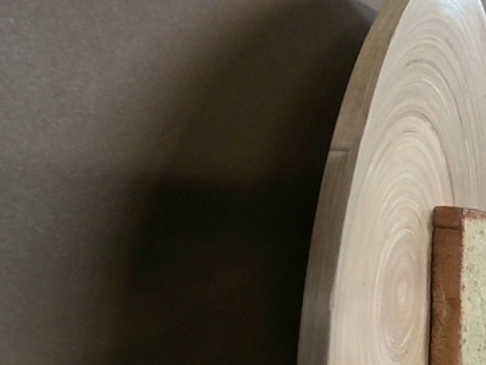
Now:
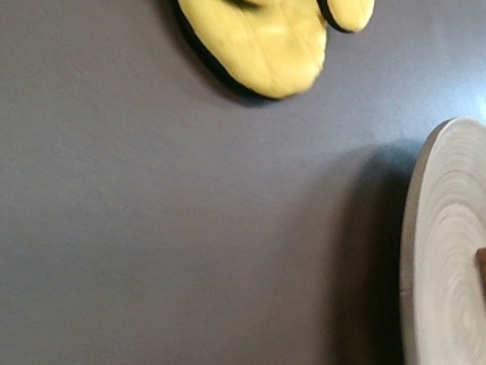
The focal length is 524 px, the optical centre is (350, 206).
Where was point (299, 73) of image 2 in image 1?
out of view
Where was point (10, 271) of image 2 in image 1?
out of view
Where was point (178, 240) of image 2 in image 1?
out of view
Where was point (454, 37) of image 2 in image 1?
out of view
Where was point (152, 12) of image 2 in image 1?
out of view
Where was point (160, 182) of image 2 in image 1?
out of view
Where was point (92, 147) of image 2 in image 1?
out of view
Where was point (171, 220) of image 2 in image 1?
out of view
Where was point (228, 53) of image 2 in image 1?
out of view
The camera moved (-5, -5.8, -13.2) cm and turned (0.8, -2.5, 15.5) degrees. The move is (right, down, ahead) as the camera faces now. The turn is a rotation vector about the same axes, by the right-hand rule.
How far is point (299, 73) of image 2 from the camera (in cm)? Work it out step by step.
Same point in image 1: out of view, so can't triangulate
Depth by eye ≈ 25.4 cm
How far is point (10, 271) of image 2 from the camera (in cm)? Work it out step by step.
Same point in image 1: out of view, so can't triangulate
Depth by eye ≈ 14.9 cm
